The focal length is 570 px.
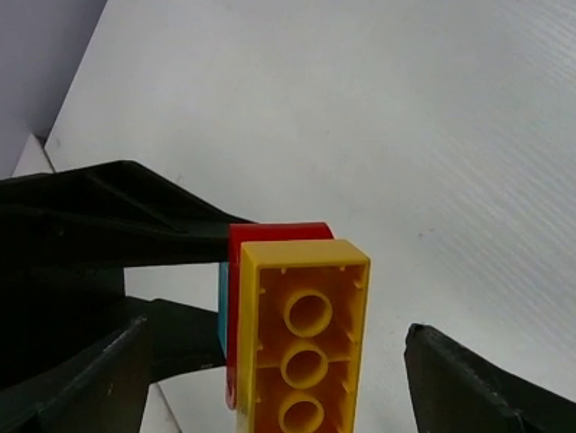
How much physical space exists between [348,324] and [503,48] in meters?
0.233

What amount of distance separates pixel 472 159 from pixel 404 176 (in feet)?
0.144

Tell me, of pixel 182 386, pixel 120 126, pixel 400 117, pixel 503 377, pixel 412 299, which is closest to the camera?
pixel 503 377

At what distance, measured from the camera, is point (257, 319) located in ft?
0.480

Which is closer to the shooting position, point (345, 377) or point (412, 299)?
point (345, 377)

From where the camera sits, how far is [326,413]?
160 millimetres

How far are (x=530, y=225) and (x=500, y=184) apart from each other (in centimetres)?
2.9

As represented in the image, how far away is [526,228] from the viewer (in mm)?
298

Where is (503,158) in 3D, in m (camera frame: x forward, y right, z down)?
(0.313, 0.117, -0.031)

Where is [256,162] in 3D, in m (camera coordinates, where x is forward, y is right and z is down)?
(0.449, -0.025, -0.042)

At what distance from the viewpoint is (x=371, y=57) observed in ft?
1.270

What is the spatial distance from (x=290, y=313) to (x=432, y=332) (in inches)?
1.47

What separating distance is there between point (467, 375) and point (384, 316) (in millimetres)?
250

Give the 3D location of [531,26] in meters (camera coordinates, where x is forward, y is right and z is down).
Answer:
(0.315, 0.131, -0.102)

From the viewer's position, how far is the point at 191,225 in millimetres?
199

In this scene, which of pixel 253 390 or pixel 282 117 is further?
pixel 282 117

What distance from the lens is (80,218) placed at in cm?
17.5

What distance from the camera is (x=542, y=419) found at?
0.081 meters

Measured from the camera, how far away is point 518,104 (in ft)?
1.024

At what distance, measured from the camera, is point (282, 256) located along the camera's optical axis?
0.484 feet

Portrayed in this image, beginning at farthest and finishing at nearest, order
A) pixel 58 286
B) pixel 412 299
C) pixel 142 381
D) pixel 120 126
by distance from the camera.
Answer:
1. pixel 120 126
2. pixel 412 299
3. pixel 58 286
4. pixel 142 381

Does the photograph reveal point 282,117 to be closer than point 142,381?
No

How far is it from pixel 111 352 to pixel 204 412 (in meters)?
0.354
